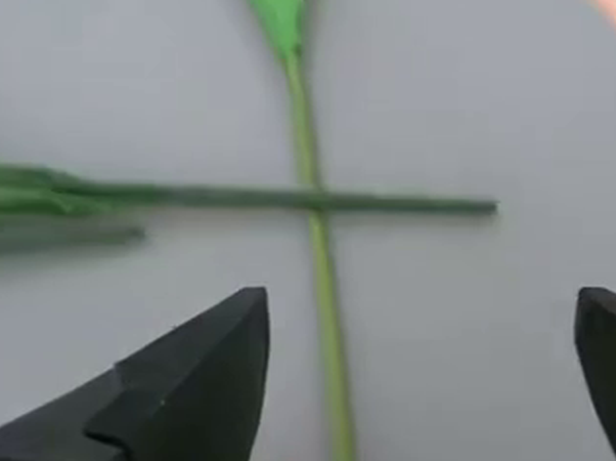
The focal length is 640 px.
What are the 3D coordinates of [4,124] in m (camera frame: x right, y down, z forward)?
(-0.099, -0.035, 0.216)

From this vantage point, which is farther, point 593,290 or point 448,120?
point 448,120

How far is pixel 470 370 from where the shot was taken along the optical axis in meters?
0.16

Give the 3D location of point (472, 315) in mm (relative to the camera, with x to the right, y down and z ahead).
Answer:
(43, 22, 163)

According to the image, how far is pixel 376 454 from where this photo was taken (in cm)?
15.4

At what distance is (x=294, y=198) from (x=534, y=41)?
0.09 metres

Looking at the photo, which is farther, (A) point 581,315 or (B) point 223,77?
(B) point 223,77

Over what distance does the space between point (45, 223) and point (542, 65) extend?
157 millimetres

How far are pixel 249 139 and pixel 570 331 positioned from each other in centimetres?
10.9

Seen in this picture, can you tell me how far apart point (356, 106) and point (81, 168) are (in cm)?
8.8

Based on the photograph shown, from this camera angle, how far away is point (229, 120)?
0.20m

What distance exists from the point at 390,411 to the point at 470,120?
8.9cm

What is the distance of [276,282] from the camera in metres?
0.18

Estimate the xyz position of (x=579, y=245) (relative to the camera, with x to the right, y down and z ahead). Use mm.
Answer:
(74, 4, 166)

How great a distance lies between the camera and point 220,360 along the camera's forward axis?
0.267ft

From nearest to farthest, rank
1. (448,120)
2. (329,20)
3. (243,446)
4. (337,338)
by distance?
(243,446)
(337,338)
(448,120)
(329,20)

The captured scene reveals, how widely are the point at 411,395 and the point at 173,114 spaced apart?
0.12 m

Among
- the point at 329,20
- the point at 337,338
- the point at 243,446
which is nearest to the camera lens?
the point at 243,446

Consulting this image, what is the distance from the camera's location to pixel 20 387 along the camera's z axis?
0.18 metres

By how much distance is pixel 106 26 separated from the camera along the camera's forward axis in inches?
8.94

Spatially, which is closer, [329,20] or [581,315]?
[581,315]

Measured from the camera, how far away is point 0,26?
23.5 cm

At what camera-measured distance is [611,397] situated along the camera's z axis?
0.09 meters
